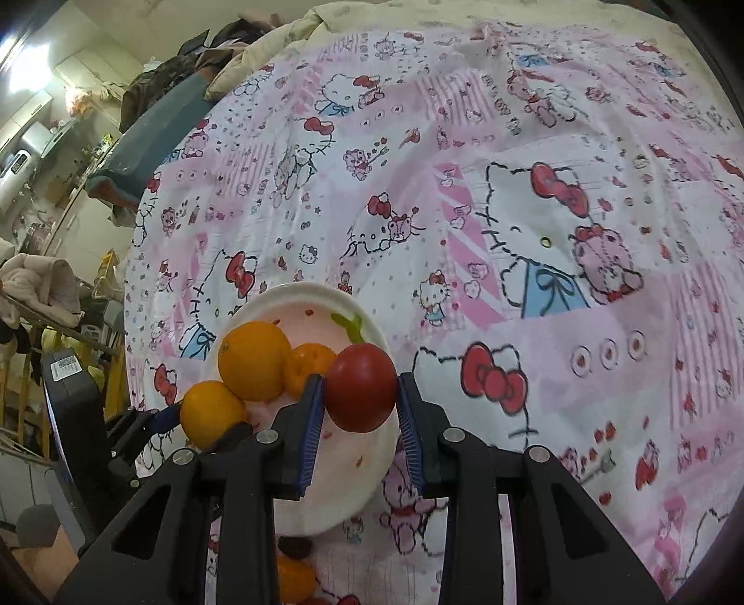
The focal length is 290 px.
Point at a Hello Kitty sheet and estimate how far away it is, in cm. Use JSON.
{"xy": [525, 200], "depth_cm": 18.1}
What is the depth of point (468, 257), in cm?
18.6
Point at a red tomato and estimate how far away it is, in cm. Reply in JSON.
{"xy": [360, 393], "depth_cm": 10.9}
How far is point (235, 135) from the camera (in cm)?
38.7
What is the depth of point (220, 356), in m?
0.20
